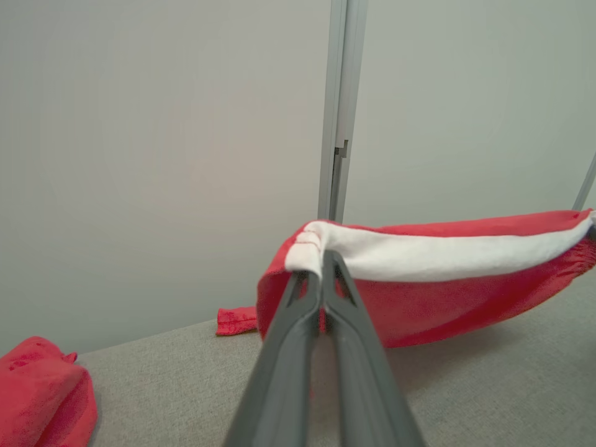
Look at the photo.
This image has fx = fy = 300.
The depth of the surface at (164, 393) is 25 cm.
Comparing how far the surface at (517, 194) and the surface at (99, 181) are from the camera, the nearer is the surface at (99, 181).
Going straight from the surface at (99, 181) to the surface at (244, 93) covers 25 cm.
